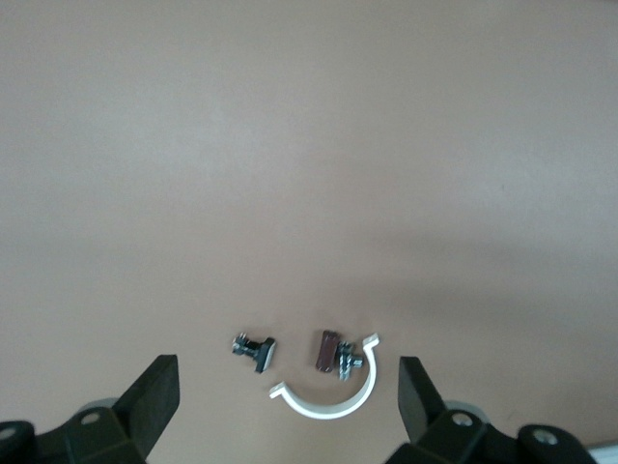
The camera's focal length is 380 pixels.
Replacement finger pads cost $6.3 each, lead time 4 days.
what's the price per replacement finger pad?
$6.3 each
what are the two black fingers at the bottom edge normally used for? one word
Gripping
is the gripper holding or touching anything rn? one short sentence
No, the gripper isn't holding anything.
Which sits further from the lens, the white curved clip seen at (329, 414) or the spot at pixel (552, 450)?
the white curved clip seen at (329, 414)
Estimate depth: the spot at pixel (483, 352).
24 inches
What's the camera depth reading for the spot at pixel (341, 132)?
22 inches
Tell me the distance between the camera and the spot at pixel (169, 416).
6 inches
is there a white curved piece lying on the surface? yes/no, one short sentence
Yes, there's a white curved piece on the surface.
